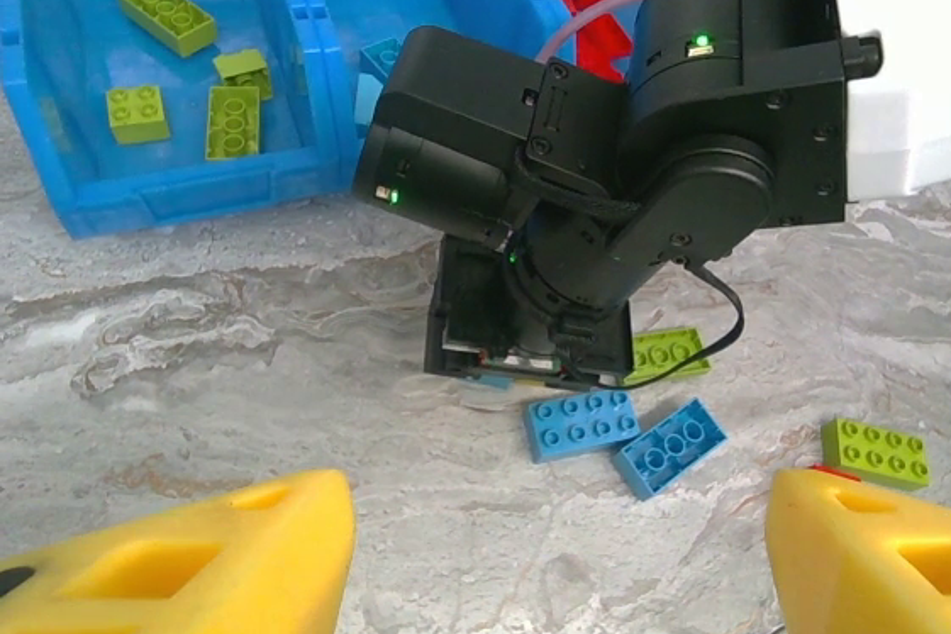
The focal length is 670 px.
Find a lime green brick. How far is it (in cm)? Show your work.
Location: (243, 68)
Opposite edges: (223, 81), (268, 72)
Size in pixels = √((268 − 223)² + (81 − 72)²) = 46 px
Real size ≈ 3.0 cm
Depth = focal length × real size ÷ size in pixels = 670 × 3.0 ÷ 46 = 43.7 cm
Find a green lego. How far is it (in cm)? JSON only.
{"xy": [172, 17], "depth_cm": 47.6}
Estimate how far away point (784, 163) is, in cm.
19.0
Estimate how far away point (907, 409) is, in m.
0.474
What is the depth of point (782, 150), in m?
0.187
